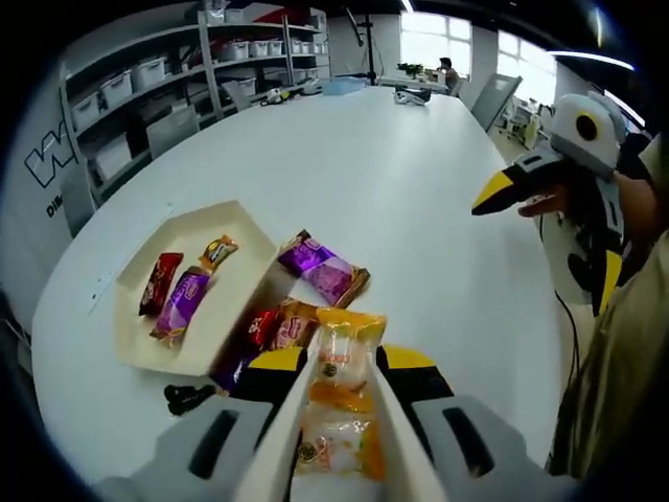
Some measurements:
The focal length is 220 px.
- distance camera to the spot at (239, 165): 390mm.
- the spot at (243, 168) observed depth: 376mm.
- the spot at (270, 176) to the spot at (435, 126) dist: 490mm.
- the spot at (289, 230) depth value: 243mm.
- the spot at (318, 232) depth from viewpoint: 237mm.
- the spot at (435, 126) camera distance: 518mm.
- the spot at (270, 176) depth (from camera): 339mm.
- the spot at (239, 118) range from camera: 804mm.
